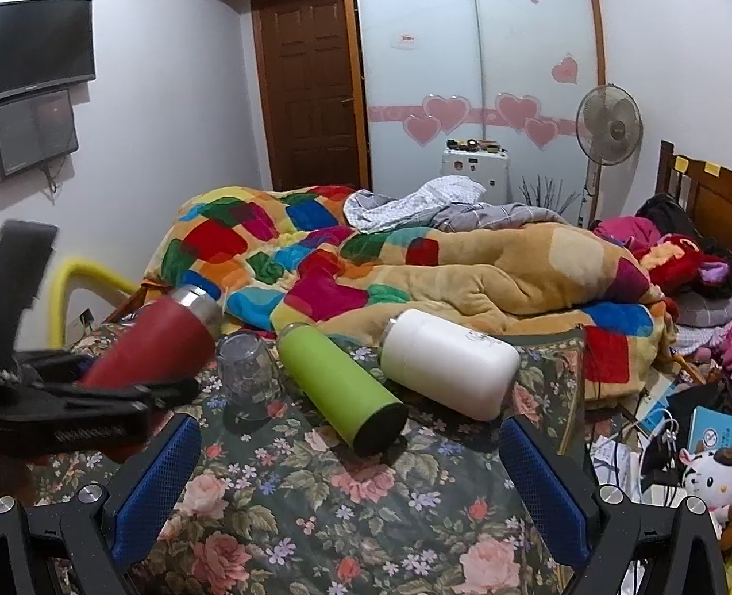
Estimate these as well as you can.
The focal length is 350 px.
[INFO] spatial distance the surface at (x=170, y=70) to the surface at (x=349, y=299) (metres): 2.0
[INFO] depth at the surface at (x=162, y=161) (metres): 1.7
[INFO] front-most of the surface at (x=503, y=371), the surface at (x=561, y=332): surface at (x=503, y=371)
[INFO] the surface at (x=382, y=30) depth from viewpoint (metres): 1.7
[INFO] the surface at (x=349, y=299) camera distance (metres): 0.7
